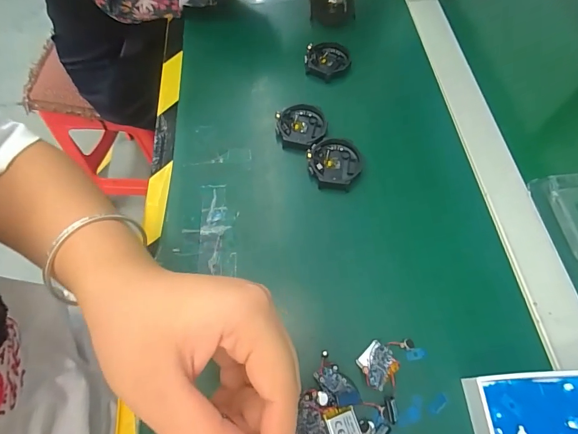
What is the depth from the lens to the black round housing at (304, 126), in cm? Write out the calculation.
Opposite edges: (275, 125), (327, 125)
Actual span across the view ≈ 5.1 cm
Apparent span = 327 - 275 = 52 px
Focal length ≈ 350 px
Distance = focal length · actual span / apparent span = 350 · 5.1 / 52 = 34.3 cm
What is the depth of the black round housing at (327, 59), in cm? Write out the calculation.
Opposite edges: (304, 62), (351, 62)
Actual span across the view ≈ 5.3 cm
Apparent span = 351 - 304 = 47 px
Distance = focal length · actual span / apparent span = 350 · 5.3 / 47 = 39.5 cm
